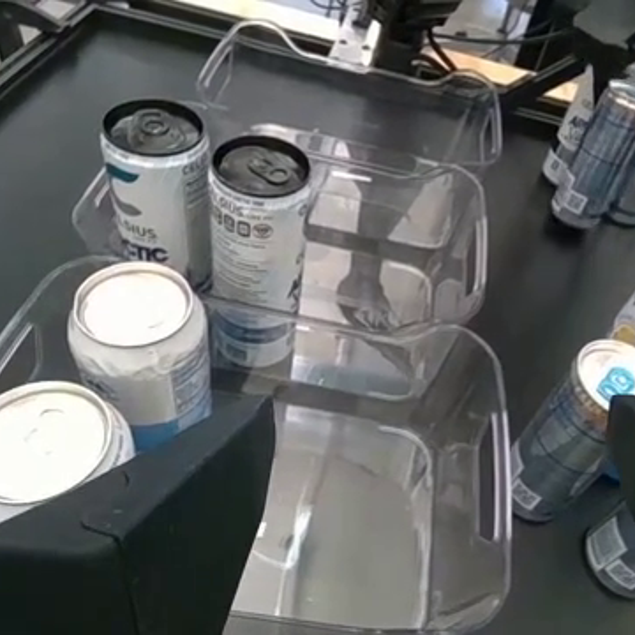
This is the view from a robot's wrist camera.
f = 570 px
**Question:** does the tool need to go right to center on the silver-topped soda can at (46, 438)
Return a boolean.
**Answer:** false

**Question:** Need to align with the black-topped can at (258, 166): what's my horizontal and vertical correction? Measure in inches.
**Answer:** 3.4 left, then 1.2 up

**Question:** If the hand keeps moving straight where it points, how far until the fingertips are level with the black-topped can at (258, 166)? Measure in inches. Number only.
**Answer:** 8.7

